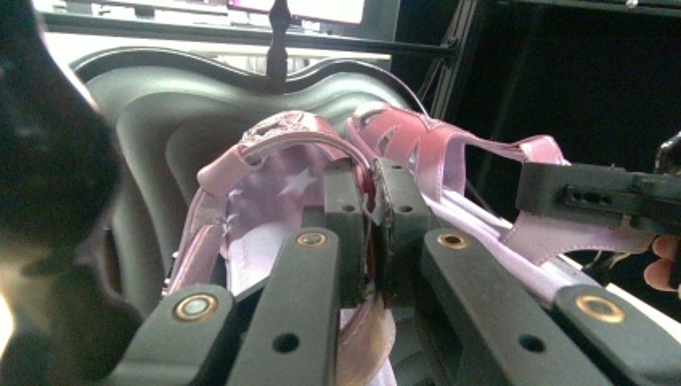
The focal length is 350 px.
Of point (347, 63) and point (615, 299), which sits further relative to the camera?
point (347, 63)

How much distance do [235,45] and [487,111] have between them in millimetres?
1006

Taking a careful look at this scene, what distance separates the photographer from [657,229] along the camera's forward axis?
0.132m

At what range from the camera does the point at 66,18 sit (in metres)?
0.710

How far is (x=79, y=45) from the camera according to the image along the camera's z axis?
73.9 centimetres

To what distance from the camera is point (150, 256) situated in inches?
6.64

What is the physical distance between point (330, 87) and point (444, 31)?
1444 mm

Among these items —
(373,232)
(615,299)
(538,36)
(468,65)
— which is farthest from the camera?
(468,65)

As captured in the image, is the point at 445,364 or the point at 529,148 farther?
the point at 529,148

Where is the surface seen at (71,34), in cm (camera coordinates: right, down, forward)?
(-56.3, -33.2, 72.4)

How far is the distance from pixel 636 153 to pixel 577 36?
0.426 metres

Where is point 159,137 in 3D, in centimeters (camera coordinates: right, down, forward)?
(-10.8, -3.3, 20.8)

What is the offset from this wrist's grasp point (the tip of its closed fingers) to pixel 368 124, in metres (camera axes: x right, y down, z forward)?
(0.012, -0.036, 0.101)

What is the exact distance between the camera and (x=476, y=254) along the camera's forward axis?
0.071 m

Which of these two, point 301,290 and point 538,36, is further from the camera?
point 538,36

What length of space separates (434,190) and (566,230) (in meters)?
0.064

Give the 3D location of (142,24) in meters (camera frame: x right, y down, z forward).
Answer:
(-0.451, -0.382, 0.787)

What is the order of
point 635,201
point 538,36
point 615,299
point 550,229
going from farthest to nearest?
1. point 538,36
2. point 550,229
3. point 635,201
4. point 615,299

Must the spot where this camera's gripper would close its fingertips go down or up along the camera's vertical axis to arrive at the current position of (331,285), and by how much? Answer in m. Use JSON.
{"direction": "down", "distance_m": 0.021}

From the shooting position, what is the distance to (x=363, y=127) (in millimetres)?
210

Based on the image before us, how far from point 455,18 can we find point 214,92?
143.9 cm

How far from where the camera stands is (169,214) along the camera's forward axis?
18.4 cm

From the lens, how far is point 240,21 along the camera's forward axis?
1500mm

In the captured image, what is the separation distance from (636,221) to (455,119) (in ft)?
4.797

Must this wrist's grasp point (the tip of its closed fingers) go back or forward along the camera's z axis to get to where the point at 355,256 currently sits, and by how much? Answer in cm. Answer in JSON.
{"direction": "back", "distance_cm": 2.4}

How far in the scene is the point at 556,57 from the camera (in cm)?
119.6

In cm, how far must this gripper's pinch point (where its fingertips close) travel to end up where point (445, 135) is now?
10.2
